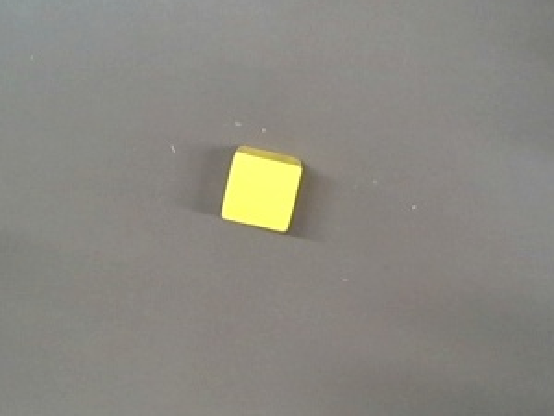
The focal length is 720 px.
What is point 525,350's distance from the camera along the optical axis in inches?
22.72

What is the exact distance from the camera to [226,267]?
0.576 m

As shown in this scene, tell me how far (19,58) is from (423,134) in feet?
1.042

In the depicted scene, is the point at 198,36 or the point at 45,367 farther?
the point at 45,367

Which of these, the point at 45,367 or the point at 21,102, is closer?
the point at 21,102

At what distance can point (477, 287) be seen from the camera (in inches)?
22.42

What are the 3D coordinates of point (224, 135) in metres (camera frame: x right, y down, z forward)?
(-0.041, -0.056, 0.556)

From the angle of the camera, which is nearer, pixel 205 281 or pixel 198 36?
pixel 198 36

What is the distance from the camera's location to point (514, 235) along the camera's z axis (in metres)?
0.560

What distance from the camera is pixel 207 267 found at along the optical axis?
577 mm

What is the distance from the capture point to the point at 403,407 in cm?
59.1

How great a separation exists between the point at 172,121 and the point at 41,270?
0.539 feet

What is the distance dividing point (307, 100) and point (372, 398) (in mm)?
249

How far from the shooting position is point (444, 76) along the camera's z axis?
0.540m

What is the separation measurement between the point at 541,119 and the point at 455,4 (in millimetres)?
110

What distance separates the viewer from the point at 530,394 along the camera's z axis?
0.584 m

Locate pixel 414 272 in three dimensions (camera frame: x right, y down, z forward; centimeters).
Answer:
(11.0, 5.1, 57.0)

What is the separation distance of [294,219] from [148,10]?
195 millimetres

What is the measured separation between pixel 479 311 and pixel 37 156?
37.3cm

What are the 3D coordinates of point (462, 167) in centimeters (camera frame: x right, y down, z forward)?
(14.4, -3.2, 55.2)

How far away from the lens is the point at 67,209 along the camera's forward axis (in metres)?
0.573
